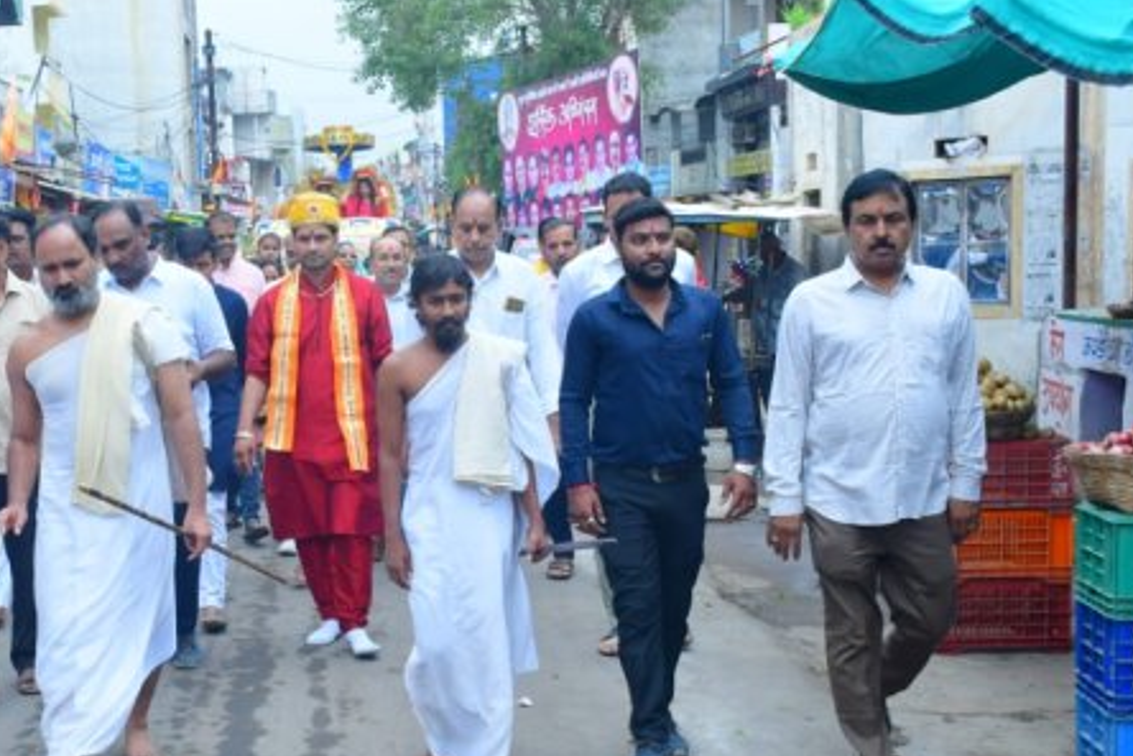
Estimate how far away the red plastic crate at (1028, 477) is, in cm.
681.6
